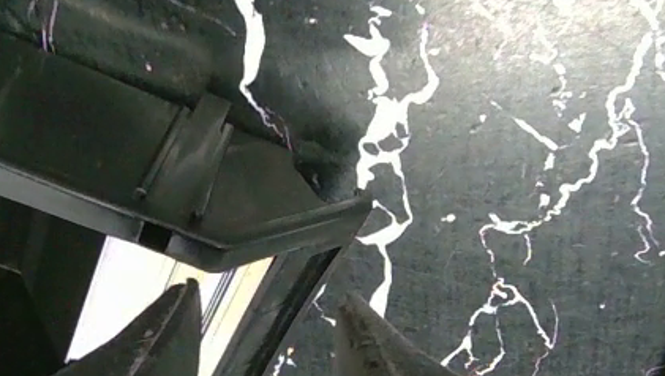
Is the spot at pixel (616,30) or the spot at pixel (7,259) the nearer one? The spot at pixel (616,30)
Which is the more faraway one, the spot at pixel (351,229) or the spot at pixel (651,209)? The spot at pixel (651,209)
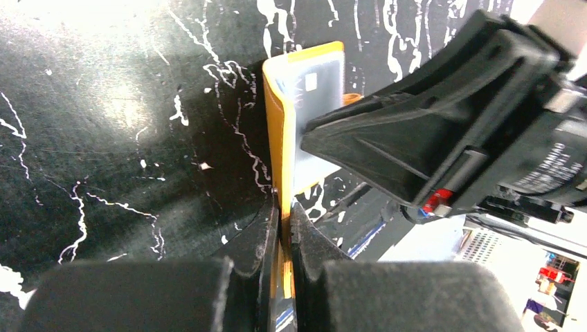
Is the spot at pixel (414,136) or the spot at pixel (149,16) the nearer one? The spot at pixel (149,16)
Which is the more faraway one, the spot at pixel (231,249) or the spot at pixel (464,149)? The spot at pixel (464,149)
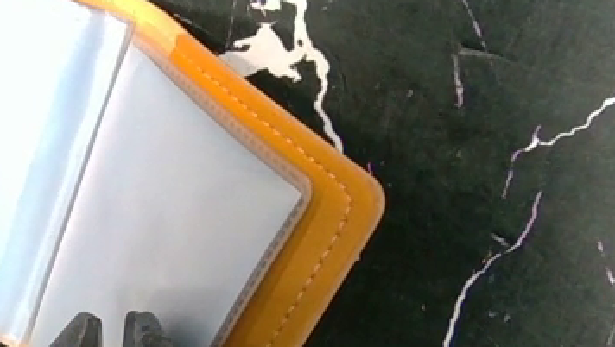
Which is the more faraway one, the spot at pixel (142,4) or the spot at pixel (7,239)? The spot at pixel (7,239)
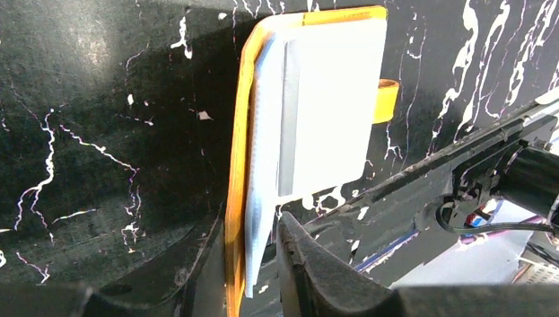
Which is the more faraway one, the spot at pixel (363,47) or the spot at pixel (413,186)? The spot at pixel (413,186)
